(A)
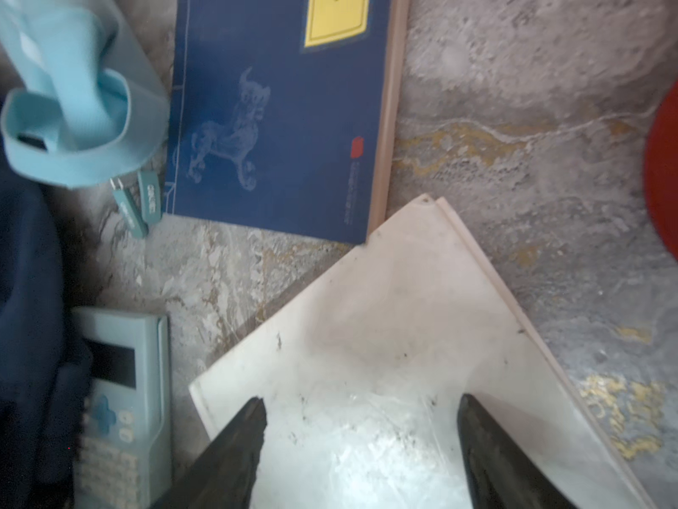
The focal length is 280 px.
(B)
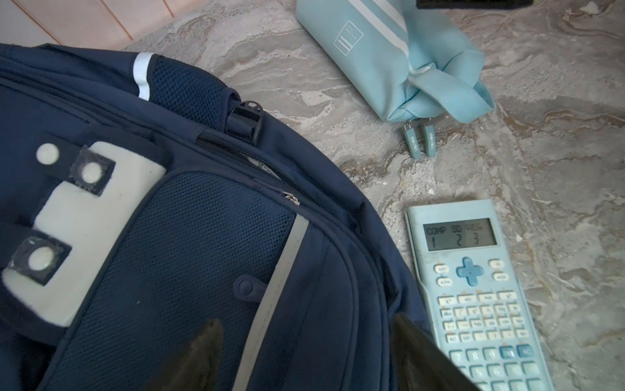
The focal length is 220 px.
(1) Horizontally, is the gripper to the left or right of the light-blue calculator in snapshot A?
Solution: right
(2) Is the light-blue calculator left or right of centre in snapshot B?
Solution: right
